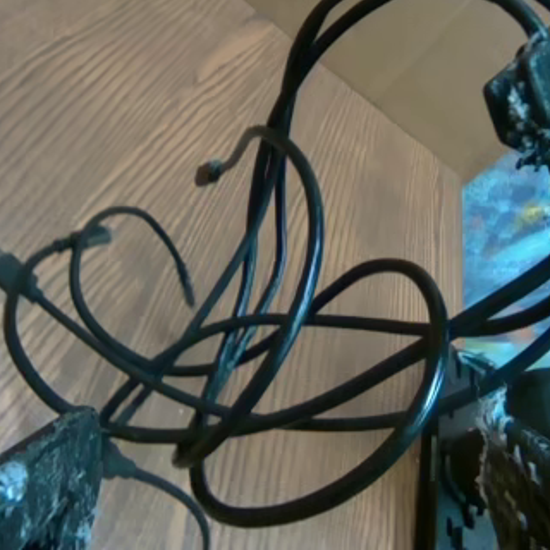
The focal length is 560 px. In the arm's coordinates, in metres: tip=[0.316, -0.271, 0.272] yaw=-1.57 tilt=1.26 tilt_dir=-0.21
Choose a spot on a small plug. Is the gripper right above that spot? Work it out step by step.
Small plug: pixel (0, 267)
Spot straight below the gripper: below the picture
Error right in the picture ≈ -0.061 m
Error up in the picture ≈ 0.202 m
Picture right, in the arm's axes = (cos(yaw), sin(yaw)) = (cos(-1.57), sin(-1.57)) = (0.001, -1.000)
Picture up, in the arm's axes = (-sin(yaw), cos(yaw)) = (1.000, 0.001)
Move = error right * picture right + error up * picture up = -0.061 * (0.001, -1.000) + 0.202 * (1.000, 0.001) = (0.202, 0.061) m
Target = tip + move = (0.316, -0.271) + (0.202, 0.061) = (0.518, -0.210) m
Length of the move = sqrt(0.202^2 + 0.061^2) = 0.211 m
Lined up (within 0.02 m)? 0.211 >= 0.02, so no
